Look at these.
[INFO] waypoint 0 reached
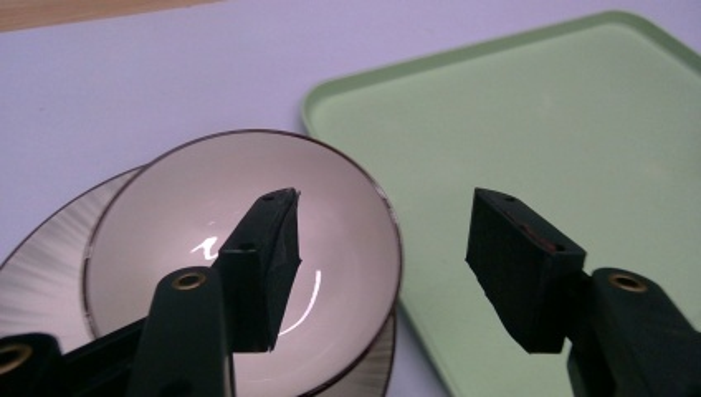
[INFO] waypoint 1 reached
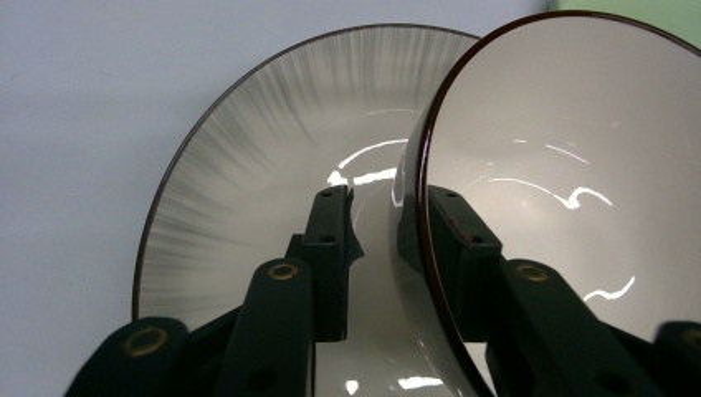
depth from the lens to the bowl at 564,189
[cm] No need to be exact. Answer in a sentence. The range from the camera to the bowl at 564,189 is 14cm.
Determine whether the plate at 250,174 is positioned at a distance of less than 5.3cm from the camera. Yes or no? No
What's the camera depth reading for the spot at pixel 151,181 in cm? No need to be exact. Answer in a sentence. The camera depth at the spot at pixel 151,181 is 13cm.
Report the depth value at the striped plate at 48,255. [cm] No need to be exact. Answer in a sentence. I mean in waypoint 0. The depth of the striped plate at 48,255 is 17cm.
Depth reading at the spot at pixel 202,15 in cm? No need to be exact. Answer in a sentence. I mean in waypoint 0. Along the camera's viewing axis, the spot at pixel 202,15 is 32cm out.
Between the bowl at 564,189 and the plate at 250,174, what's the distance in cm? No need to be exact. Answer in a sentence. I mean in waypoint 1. The straight-line distance between the bowl at 564,189 and the plate at 250,174 is 12cm.
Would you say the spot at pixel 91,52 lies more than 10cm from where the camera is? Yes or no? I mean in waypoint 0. Yes
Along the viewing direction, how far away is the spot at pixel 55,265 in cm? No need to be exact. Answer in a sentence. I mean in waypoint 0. The spot at pixel 55,265 has a depth from the camera of 17cm.
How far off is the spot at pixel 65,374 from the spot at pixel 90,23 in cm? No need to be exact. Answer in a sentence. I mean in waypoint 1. A straight line from the spot at pixel 90,23 to the spot at pixel 65,374 would be 13cm long.
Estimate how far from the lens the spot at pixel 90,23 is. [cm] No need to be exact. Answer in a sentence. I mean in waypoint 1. The distance between the camera and the spot at pixel 90,23 comes out to 14cm.
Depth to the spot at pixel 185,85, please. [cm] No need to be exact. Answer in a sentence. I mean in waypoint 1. Looking through the camera, the spot at pixel 185,85 is about 14cm away.
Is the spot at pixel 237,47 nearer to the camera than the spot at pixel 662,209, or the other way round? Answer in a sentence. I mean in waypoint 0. Between the spot at pixel 662,209 and the spot at pixel 237,47, the one more in the foreground is the spot at pixel 662,209.
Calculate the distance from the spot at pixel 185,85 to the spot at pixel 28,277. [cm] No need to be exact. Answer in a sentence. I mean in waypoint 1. The real-world distance between the spot at pixel 185,85 and the spot at pixel 28,277 is approximately 9cm.
